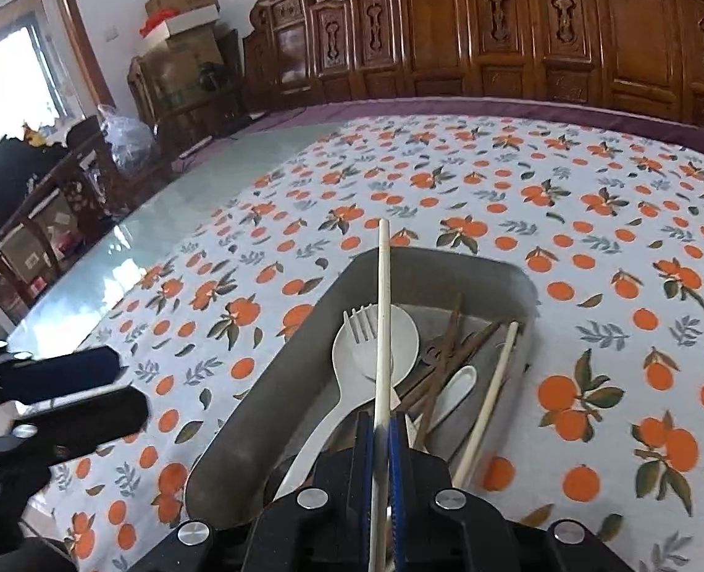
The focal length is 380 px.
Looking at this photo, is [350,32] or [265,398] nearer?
[265,398]

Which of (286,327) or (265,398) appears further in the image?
(286,327)

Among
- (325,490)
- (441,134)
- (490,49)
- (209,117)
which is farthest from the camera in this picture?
(209,117)

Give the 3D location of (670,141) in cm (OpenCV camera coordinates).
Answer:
(79.7, -40.7, 66.7)

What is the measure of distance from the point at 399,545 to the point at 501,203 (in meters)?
0.366

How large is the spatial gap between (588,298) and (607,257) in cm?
5.9

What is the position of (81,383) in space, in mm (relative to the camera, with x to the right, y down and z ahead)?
(-123, 39, 135)

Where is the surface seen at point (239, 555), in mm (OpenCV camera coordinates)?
(-26, 57, 64)

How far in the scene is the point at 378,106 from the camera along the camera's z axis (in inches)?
49.42

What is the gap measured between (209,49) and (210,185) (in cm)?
151.4

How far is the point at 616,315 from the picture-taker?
0.737 ft

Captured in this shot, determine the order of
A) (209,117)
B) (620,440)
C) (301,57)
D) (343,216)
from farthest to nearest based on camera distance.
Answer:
(209,117)
(301,57)
(343,216)
(620,440)

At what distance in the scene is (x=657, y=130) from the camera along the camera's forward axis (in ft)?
2.355

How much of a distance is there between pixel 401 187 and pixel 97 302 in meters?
0.456

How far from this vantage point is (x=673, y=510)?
4.62 inches

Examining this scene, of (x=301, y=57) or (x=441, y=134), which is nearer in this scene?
(x=441, y=134)

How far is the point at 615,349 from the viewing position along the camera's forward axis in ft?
0.674

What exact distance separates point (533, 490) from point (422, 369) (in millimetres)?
102

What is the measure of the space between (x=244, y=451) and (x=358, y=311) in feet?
0.399

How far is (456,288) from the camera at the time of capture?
0.822ft

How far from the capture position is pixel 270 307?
0.335 meters

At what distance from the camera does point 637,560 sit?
0.108 meters

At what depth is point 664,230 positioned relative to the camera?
0.910 ft
